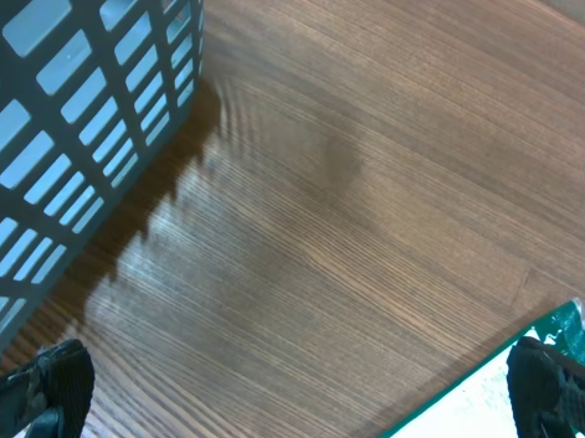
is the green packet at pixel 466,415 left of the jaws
No.

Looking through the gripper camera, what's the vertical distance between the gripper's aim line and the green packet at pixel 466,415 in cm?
down by 18.2

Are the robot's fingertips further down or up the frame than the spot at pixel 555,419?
Up.

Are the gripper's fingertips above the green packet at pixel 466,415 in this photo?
Yes.

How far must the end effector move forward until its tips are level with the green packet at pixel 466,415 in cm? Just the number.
12.7

